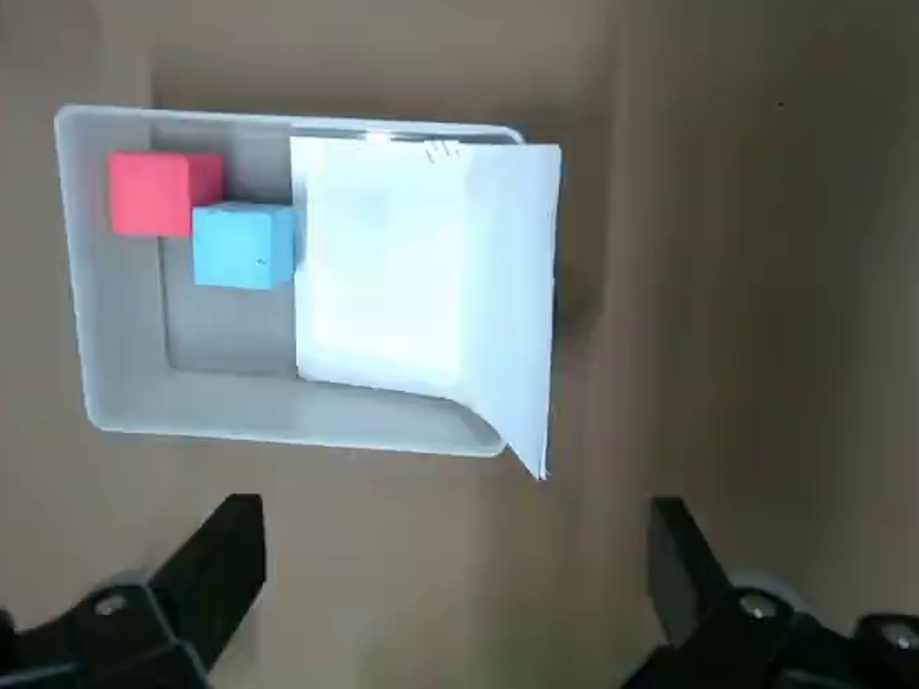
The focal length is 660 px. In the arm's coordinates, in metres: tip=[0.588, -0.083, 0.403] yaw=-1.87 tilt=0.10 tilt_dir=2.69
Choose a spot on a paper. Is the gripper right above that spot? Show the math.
Paper: at (426, 280)
Going straight down, the gripper lands at: (499, 251)
Gap right in the picture ≈ -0.063 m
Gap up in the picture ≈ -0.030 m
Picture right, in the arm's axes = (cos(yaw), sin(yaw)) = (cos(-1.87), sin(-1.87)) = (-0.295, -0.956)
Picture up, in the arm's axes = (-sin(yaw), cos(yaw)) = (0.956, -0.295)
Move = gap right · picture right + gap up · picture up = -0.063 · (-0.295, -0.956) + (-0.030) · (0.956, -0.295) = (-0.010, 0.069) m
Goal = tip + move = (0.588, -0.083) + (-0.010, 0.069) = (0.578, -0.014) m
Distance to move = √((-0.010)² + 0.069²) = 0.070 m
Lined up (within 0.02 m)? 0.070 ≥ 0.02, so no
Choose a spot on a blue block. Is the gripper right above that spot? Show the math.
Blue block: at (243, 241)
Going straight down, the gripper lands at: (499, 251)
Gap right in the picture ≈ -0.194 m
Gap up in the picture ≈ 0.014 m
Picture right, in the arm's axes = (cos(yaw), sin(yaw)) = (cos(-1.87), sin(-1.87)) = (-0.295, -0.956)
Picture up, in the arm's axes = (-sin(yaw), cos(yaw)) = (0.956, -0.295)
Move = gap right · picture right + gap up · picture up = -0.194 · (-0.295, -0.956) + 0.014 · (0.956, -0.295) = (0.071, 0.181) m
Goal = tip + move = (0.588, -0.083) + (0.071, 0.181) = (0.659, 0.098) m
Distance to move = √(0.071² + 0.181²) = 0.194 m
Lined up (within 0.02 m)? 0.194 ≥ 0.02, so no
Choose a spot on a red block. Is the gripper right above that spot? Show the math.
Red block: at (157, 187)
Going straight down, the gripper lands at: (499, 251)
Gap right in the picture ≈ -0.255 m
Gap up in the picture ≈ 0.055 m
Picture right, in the arm's axes = (cos(yaw), sin(yaw)) = (cos(-1.87), sin(-1.87)) = (-0.295, -0.956)
Picture up, in the arm's axes = (-sin(yaw), cos(yaw)) = (0.956, -0.295)
Move = gap right · picture right + gap up · picture up = -0.255 · (-0.295, -0.956) + 0.055 · (0.956, -0.295) = (0.128, 0.228) m
Goal = tip + move = (0.588, -0.083) + (0.128, 0.228) = (0.716, 0.145) m
Distance to move = √(0.128² + 0.228²) = 0.261 m
Lined up (within 0.02 m)? 0.261 ≥ 0.02, so no
